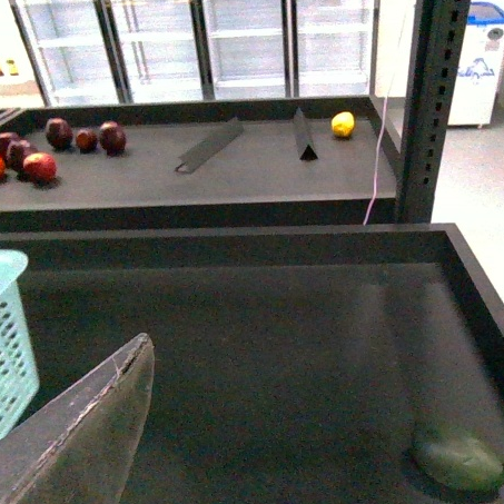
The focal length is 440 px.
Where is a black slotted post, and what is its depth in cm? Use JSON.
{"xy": [443, 3], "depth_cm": 59.6}
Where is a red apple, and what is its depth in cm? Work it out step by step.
Location: (39, 165)
Edges: (40, 152), (40, 181)
Size in pixels = 181 − 152 = 29 px
Actual size ≈ 7.4 cm
Distance from the camera = focal length × actual size / size in pixels = 440 × 7.4 / 29 = 112.3 cm
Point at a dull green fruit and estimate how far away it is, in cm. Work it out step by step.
Location: (450, 454)
Edges: (445, 484), (471, 432)
Size in pixels = √((471 − 445)² + (484 − 432)²) = 58 px
Actual size ≈ 6.0 cm
Distance from the camera = focal length × actual size / size in pixels = 440 × 6.0 / 58 = 45.5 cm
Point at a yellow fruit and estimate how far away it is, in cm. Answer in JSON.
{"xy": [344, 121], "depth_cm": 129.9}
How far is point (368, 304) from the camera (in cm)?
72.4
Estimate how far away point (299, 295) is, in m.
0.745
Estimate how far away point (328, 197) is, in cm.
88.1
